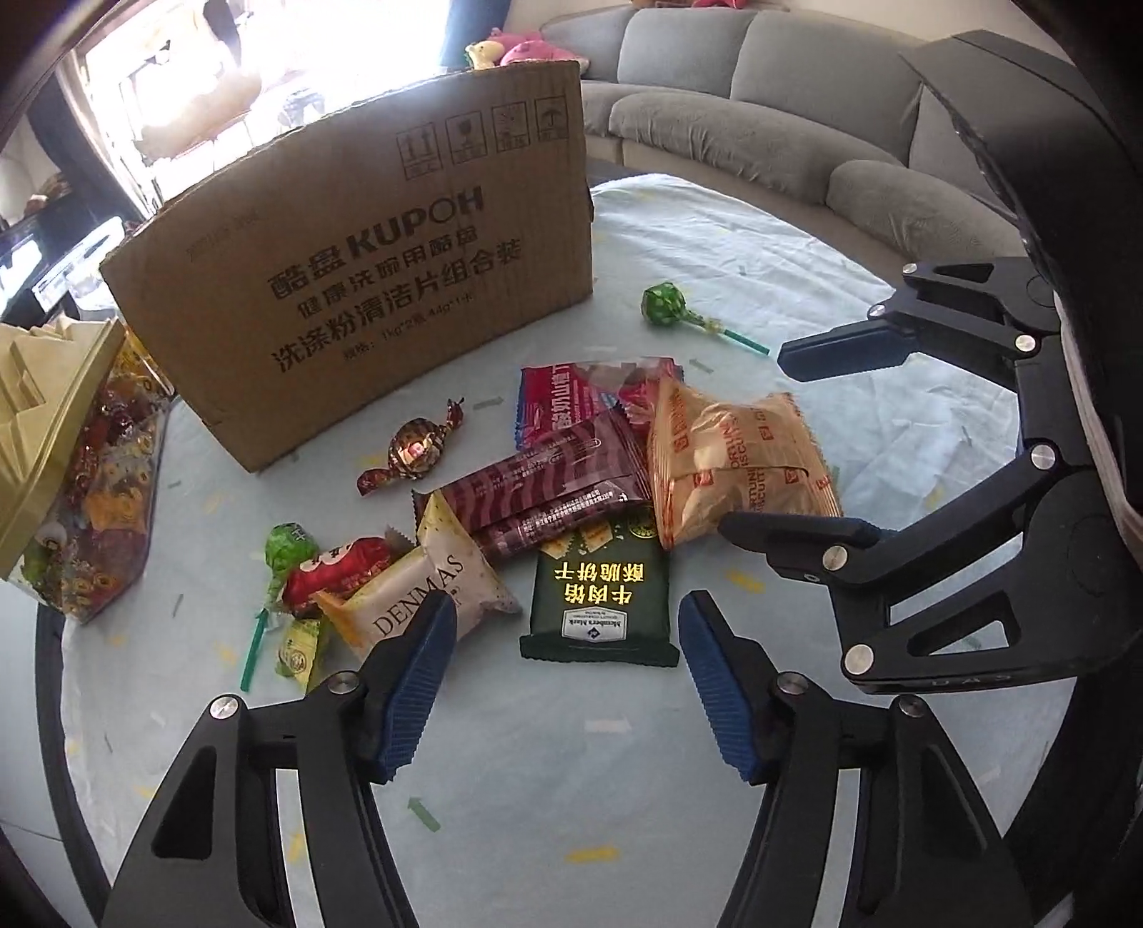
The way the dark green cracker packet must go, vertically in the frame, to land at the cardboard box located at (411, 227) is up.
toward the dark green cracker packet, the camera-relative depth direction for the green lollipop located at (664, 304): closer
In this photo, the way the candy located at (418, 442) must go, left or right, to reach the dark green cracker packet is right.
